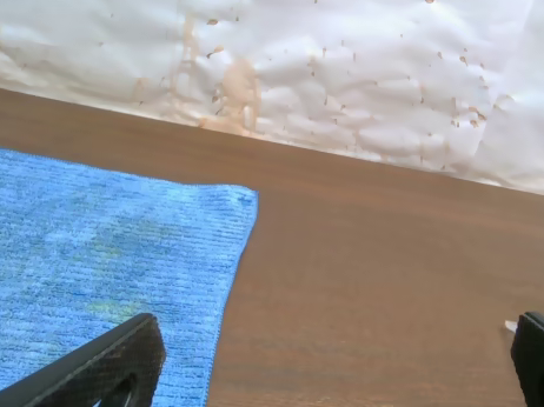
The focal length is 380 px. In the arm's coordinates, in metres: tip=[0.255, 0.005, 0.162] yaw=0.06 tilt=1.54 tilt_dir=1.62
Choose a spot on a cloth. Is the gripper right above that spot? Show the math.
Cloth: at (79, 279)
Going straight down, the gripper lands: below the image
Error right in the image ≈ -0.175 m
Error up in the image ≈ 0.152 m
Image right, in the arm's axes = (cos(yaw), sin(yaw)) = (cos(0.06), sin(0.06)) = (0.998, 0.060)
Image up, in the arm's axes = (-sin(yaw), cos(yaw)) = (-0.060, 0.998)
Move = error right * image right + error up * image up = -0.175 * (0.998, 0.060) + 0.152 * (-0.060, 0.998) = (-0.184, 0.141) m
Target = tip + move = (0.255, 0.005) + (-0.184, 0.141) = (0.071, 0.146) m
Length of the move = sqrt((-0.184)^2 + 0.141^2) = 0.232 m
Lined up (within 0.02 m)? 0.232 >= 0.02, so no
